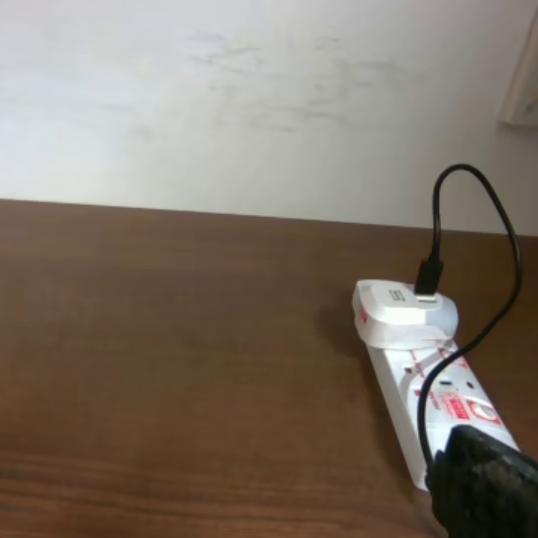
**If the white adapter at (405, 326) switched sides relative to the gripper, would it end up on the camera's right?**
no

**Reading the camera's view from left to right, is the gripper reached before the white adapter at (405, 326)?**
yes

